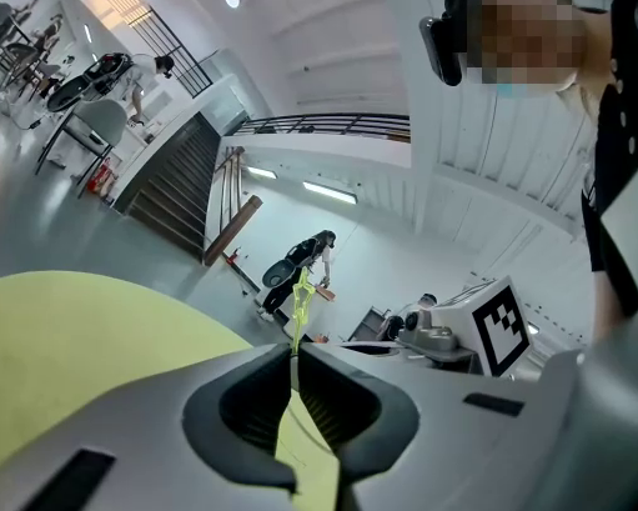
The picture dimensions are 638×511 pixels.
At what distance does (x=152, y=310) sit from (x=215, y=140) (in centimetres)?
600.9

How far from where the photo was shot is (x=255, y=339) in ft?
7.902

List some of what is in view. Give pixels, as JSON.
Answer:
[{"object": "star stick", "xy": [302, 296]}]

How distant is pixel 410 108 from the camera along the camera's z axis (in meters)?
1.303

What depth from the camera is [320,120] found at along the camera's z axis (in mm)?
3297

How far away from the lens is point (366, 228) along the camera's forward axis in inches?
126.88

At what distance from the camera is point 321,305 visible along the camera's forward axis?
2488mm

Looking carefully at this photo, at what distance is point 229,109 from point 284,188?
16.000ft

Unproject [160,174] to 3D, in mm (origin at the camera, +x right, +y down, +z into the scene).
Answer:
(-2249, -1189, 2013)

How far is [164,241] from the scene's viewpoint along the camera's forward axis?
1.804 m

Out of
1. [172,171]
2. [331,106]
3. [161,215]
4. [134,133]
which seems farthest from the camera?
[331,106]

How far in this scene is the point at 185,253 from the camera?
210.2 centimetres

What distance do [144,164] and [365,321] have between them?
3226mm

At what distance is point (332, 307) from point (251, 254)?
82.44 inches

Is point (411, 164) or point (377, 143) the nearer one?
point (411, 164)

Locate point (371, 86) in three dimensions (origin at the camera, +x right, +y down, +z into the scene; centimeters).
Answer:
(153.8, -443.3, 398.3)

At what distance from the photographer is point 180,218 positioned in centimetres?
217.9

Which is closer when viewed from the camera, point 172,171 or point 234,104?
point 172,171
